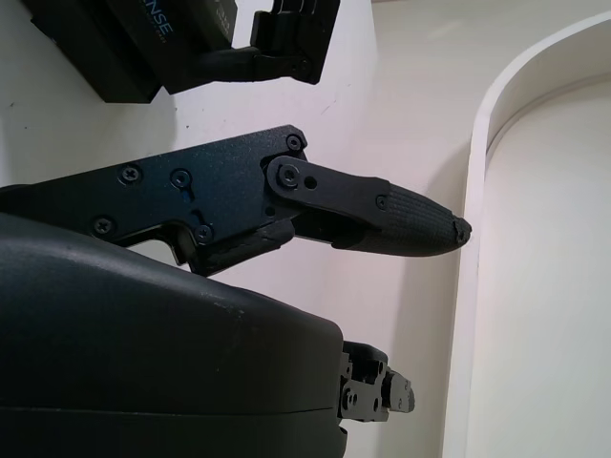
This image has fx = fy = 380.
**Question:** What distance is the spot at x=416, y=23 from the camera at?
**Answer:** 97.4 cm.

**Question:** How far away from the viewer does the spot at x=100, y=156 sit?
**Answer:** 25.0 cm.

**Question:** the depth at the spot at x=495, y=285?
**Answer:** 57.4 cm.

**Question:** Depth estimate for the spot at x=536, y=376, please.
**Answer:** 50.2 cm.

**Question:** Which of the two, the spot at x=435, y=387 or the spot at x=138, y=88, is further from the camera?
**Answer:** The spot at x=435, y=387.

**Question:** Please tell me the depth of the spot at x=52, y=76 as seen from the camera.
**Answer:** 21.4 cm.

**Question:** Report the point-to-point distance between the spot at x=138, y=88 and the spot at x=435, y=387.
**Answer:** 52.8 cm.

